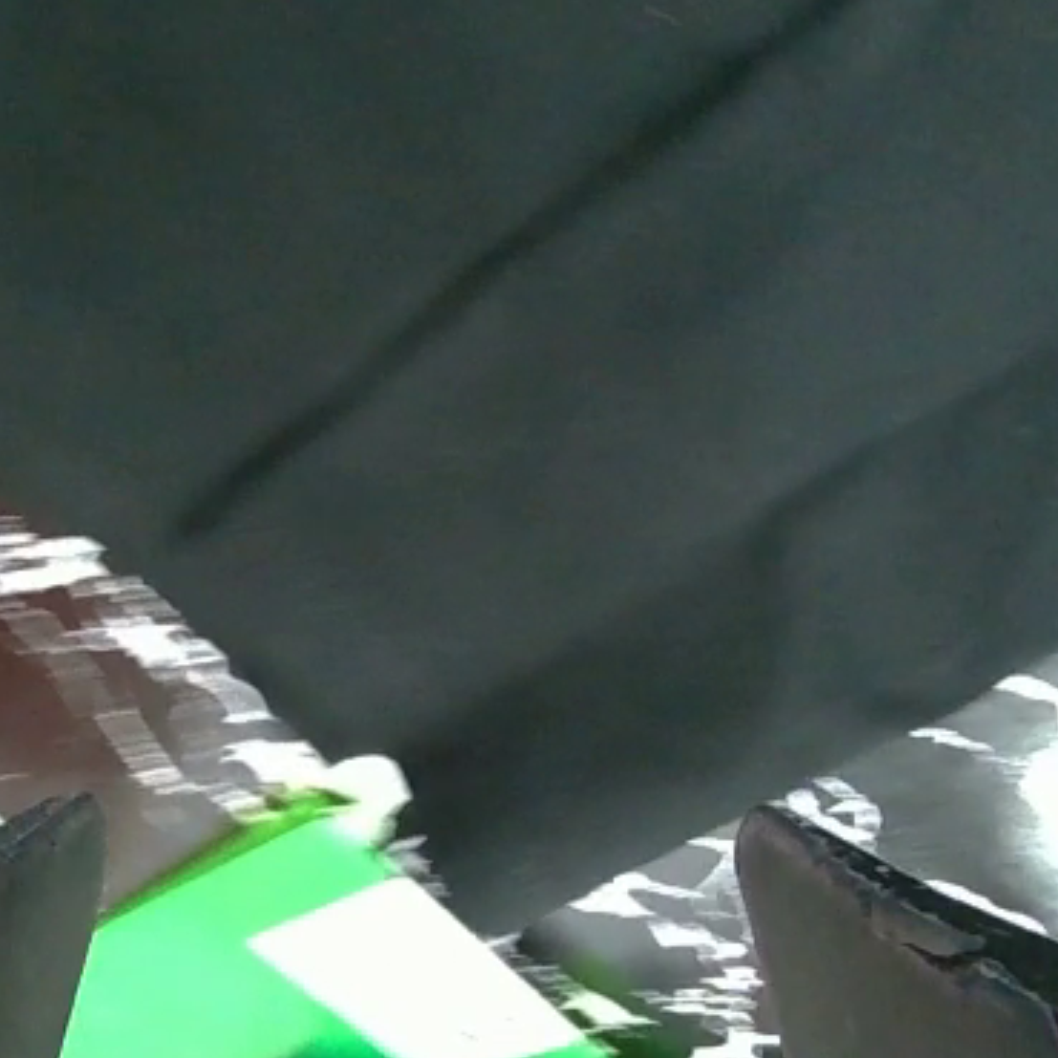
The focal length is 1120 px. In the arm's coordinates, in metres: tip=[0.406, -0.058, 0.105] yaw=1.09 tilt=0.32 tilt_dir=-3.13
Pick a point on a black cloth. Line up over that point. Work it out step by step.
Black cloth: pixel (623, 394)
Spot straight below the gripper: (496, 538)
Offset right in the picture: about 0.023 m
Offset up in the picture: about 0.032 m
Picture right, in the arm's axes = (cos(yaw), sin(yaw)) = (cos(1.09), sin(1.09)) = (0.462, 0.887)
Picture up, in the arm's axes = (-sin(yaw), cos(yaw)) = (-0.887, 0.462)
Move = offset right * picture right + offset up * picture up = 0.023 * (0.462, 0.887) + 0.032 * (-0.887, 0.462) = (-0.018, 0.035) m
New position = tip + move = (0.406, -0.058) + (-0.018, 0.035) = (0.388, -0.023) m
Length of the move = sqrt((-0.018)^2 + 0.035^2) = 0.039 m
Lined up to begin with (within 0.02 m)? 0.039 >= 0.02, so no
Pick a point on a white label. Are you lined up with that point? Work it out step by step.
White label: pixel (382, 953)
Spot straight below the gripper: (496, 538)
Offset right in the picture: about -0.023 m
Offset up in the picture: about -0.114 m
Picture right, in the arm's axes = (cos(yaw), sin(yaw)) = (cos(1.09), sin(1.09)) = (0.462, 0.887)
Picture up, in the arm's axes = (-sin(yaw), cos(yaw)) = (-0.887, 0.462)
Move = offset right * picture right + offset up * picture up = -0.023 * (0.462, 0.887) + (-0.114) * (-0.887, 0.462) = (0.090, -0.073) m
New position = tip + move = (0.406, -0.058) + (0.090, -0.073) = (0.496, -0.131) m
Length of the move = sqrt(0.090^2 + (-0.073)^2) = 0.116 m
Lined up (within 0.02 m)? 0.116 >= 0.02, so no
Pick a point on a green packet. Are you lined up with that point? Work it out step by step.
Green packet: pixel (288, 964)
Spot straight below the gripper: (496, 538)
Offset right in the picture: about -0.049 m
Offset up in the picture: about -0.126 m
Picture right, in the arm's axes = (cos(yaw), sin(yaw)) = (cos(1.09), sin(1.09)) = (0.462, 0.887)
Picture up, in the arm's axes = (-sin(yaw), cos(yaw)) = (-0.887, 0.462)
Move = offset right * picture right + offset up * picture up = -0.049 * (0.462, 0.887) + (-0.126) * (-0.887, 0.462) = (0.089, -0.102) m
New position = tip + move = (0.406, -0.058) + (0.089, -0.102) = (0.495, -0.160) m
Length of the move = sqrt(0.089^2 + (-0.102)^2) = 0.135 m
Lined up (within 0.02 m)? 0.135 >= 0.02, so no
